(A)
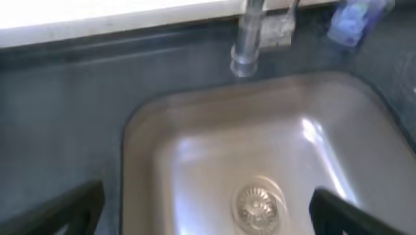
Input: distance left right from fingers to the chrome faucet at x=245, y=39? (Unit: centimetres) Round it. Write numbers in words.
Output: six centimetres right
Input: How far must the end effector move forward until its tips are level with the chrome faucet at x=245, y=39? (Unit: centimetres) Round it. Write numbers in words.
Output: twenty-eight centimetres
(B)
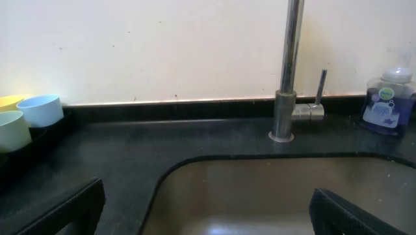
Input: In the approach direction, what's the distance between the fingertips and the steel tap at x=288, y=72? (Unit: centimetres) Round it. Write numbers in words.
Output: thirty centimetres
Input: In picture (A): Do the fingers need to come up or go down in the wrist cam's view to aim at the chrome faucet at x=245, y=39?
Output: up
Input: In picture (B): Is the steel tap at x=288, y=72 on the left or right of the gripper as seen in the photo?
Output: right
